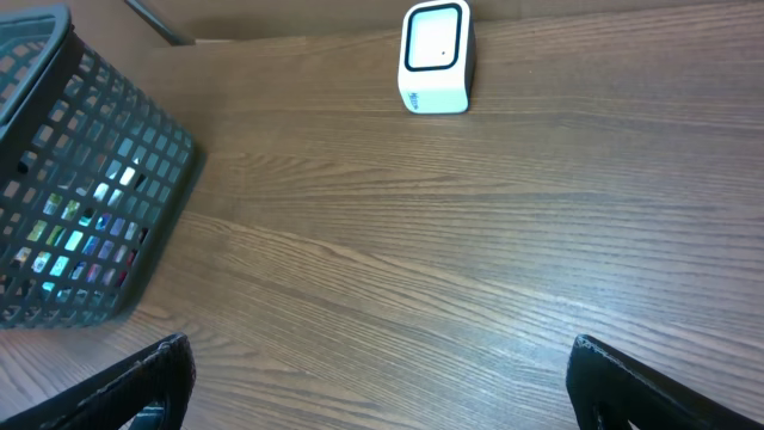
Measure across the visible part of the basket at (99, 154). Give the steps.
Physical span ≈ 38.0 cm
Edge pixels: (99, 55), (99, 323)
Span in the image = 323 − 55 = 268 px
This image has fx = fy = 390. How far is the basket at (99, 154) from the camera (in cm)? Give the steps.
Depth = focal length × physical span ÷ span in the image = 390 × 38.0 ÷ 268 = 55.3 cm
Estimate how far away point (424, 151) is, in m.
0.53
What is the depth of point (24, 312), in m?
0.48
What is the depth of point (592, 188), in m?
0.42
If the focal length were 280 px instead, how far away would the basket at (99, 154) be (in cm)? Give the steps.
Depth = focal length × physical span ÷ span in the image = 280 × 38.0 ÷ 268 = 39.7 cm
